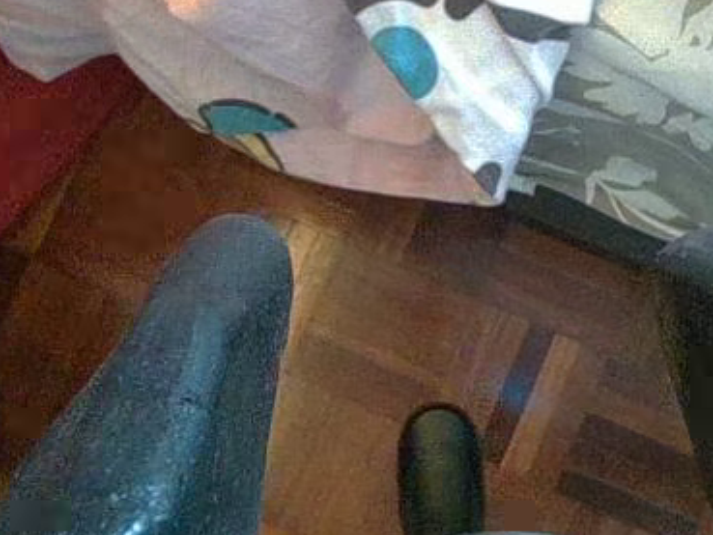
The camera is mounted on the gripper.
Query: How much distance separates the camera from point (246, 134)?
A: 193 centimetres B: 36 centimetres C: 110 centimetres D: 63 centimetres
Result: B
Query: Tell me how far into the scene point (623, 311) sits, measured from the camera.
A: 36 centimetres B: 63 centimetres
Result: B
Query: Point (4, 118) is how far from point (55, 261)?
A: 17 centimetres B: 26 centimetres
Result: A
Query: Is point (29, 354) more distant from the camera than 50 centimetres?
A: Yes B: No
Result: A
Query: Please report the distance between the lens and point (4, 118).
A: 52 centimetres B: 103 centimetres
Result: A
Query: Q: distance between point (29, 354) and point (269, 236)?
A: 63 centimetres B: 42 centimetres
Result: A
